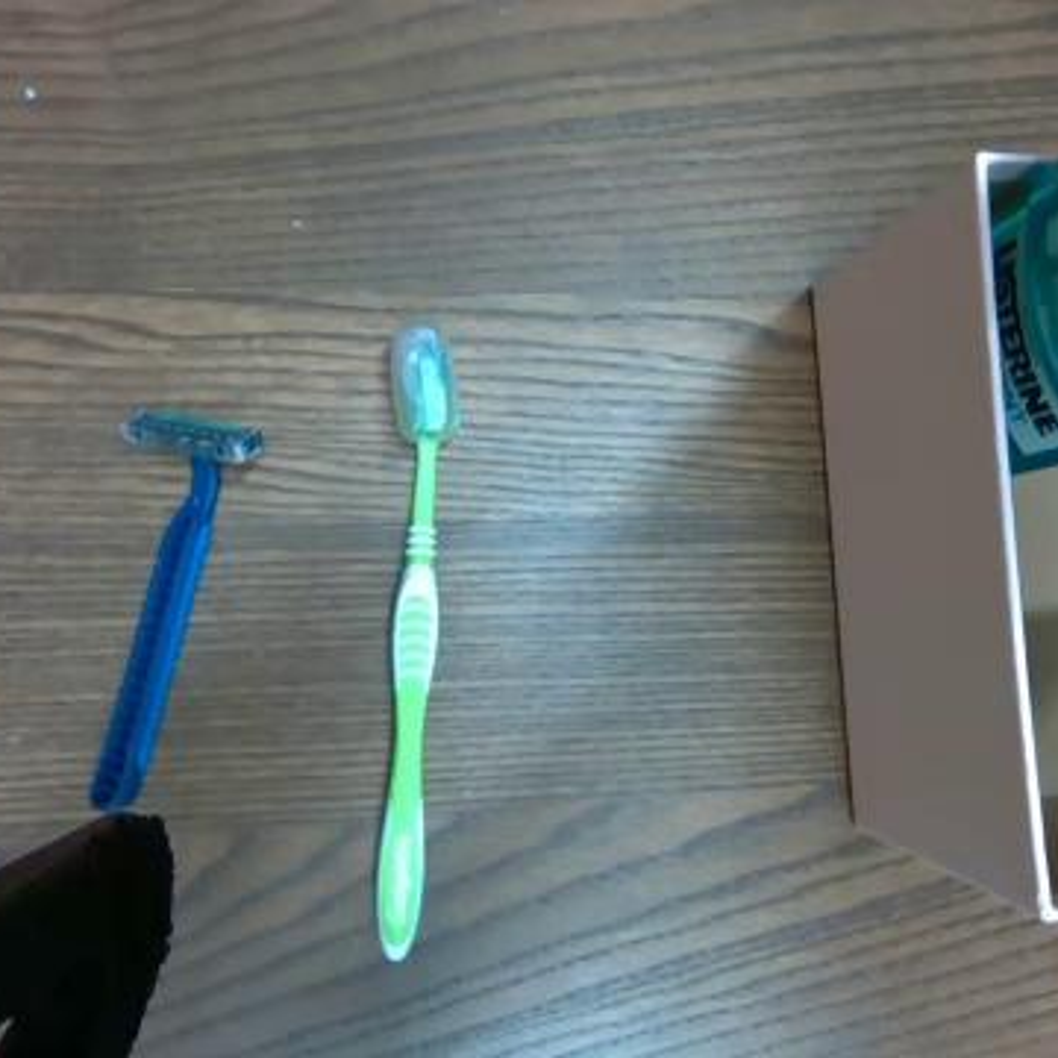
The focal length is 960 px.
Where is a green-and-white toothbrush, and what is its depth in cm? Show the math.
Position in the image: (418, 354)
Edges: (410, 948), (427, 328)
Span in pixels = √((427 - 410)² + (948 - 328)²) = 620 px
True span ≈ 18.4 cm
Distance from the camera = focal length · true span / span in pixels = 960 · 18.4 / 620 = 28.5 cm
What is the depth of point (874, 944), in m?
0.315
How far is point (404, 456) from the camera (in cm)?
29.8
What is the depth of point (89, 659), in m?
0.274
